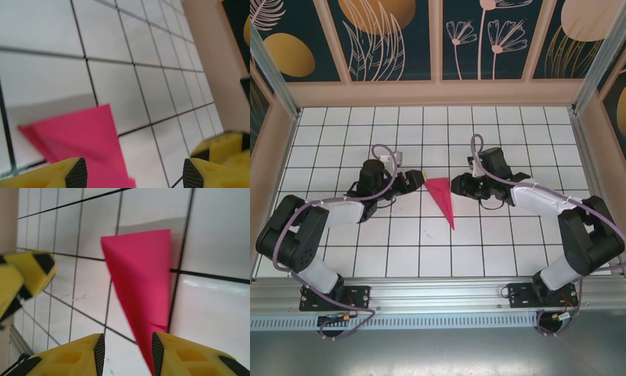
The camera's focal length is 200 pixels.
(1) How far apart are the jaw tips and the plane at (x=88, y=146)?
Solution: 0.109 metres away.
